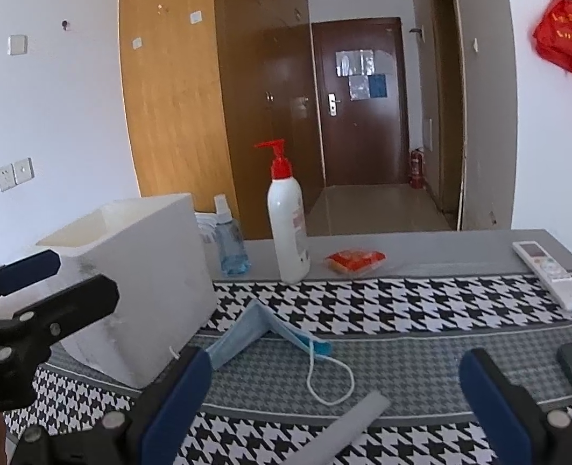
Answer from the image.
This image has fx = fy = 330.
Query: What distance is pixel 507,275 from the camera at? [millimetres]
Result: 391 mm
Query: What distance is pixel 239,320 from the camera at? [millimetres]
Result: 344 mm
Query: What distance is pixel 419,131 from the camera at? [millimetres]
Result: 3515 mm
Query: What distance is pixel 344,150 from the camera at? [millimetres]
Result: 3829 mm
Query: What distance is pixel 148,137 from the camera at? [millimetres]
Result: 1591 mm
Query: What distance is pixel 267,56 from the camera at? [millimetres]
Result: 2005 mm
